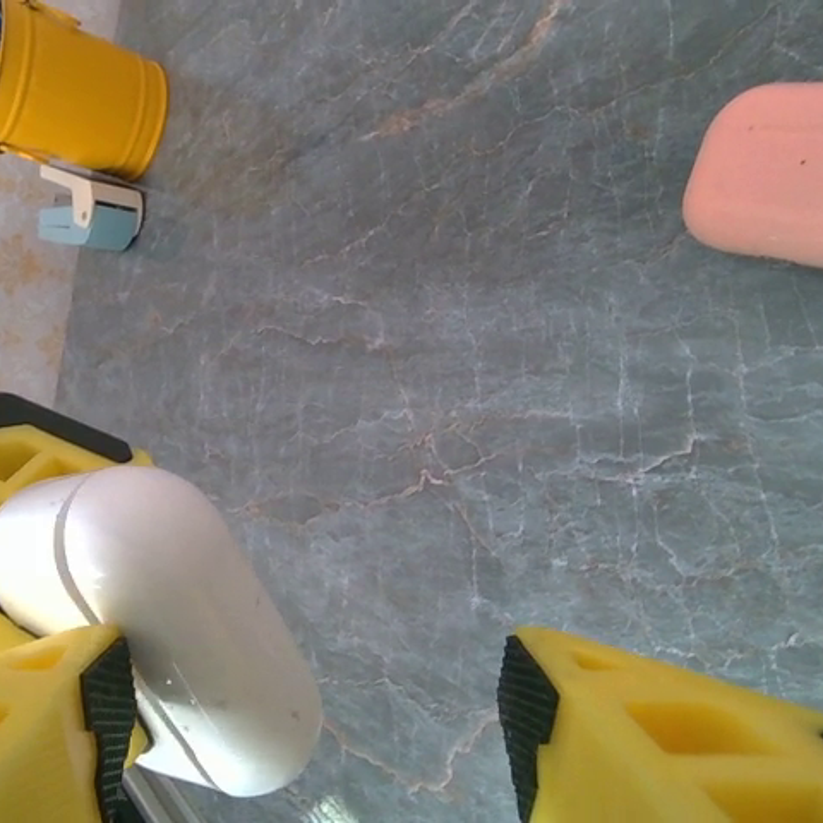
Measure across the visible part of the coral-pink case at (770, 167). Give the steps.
True size ~ 4.6 cm
Endpoints: (770, 84), (770, 258)
Size in the image = 258 - 84 = 174 px
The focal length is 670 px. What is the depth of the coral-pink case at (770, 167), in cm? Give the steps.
Distance = focal length * true size / size in the image = 670 * 4.6 / 174 = 17.7 cm
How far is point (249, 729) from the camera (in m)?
0.10
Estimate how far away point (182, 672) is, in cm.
9.2
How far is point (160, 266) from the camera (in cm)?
47.8
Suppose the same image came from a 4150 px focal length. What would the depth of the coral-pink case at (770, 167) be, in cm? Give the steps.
Distance = focal length * true size / size in the image = 4150 * 4.6 / 174 = 109.7 cm
